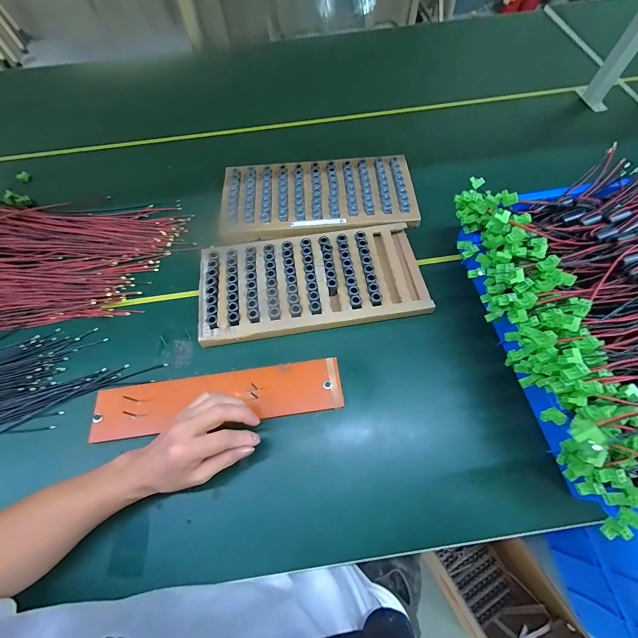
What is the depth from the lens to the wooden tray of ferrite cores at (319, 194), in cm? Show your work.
Edges: (221, 206), (414, 188)
Real size across the view ≈ 37.1 cm
Size in pixels = sqrt((414 - 221)^2 + (206 - 188)^2) = 194 px
Focal length ≈ 310 px
Distance from the camera = focal length * real size / size in pixels = 310 * 37.1 / 194 = 59.3 cm
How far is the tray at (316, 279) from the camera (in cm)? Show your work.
Edges: (198, 300), (419, 267)
Real size across the view ≈ 36.6 cm
Size in pixels = sqrt((419 - 198)^2 + (300 - 267)^2) = 223 px
Distance from the camera = focal length * real size / size in pixels = 310 * 36.6 / 223 = 50.9 cm
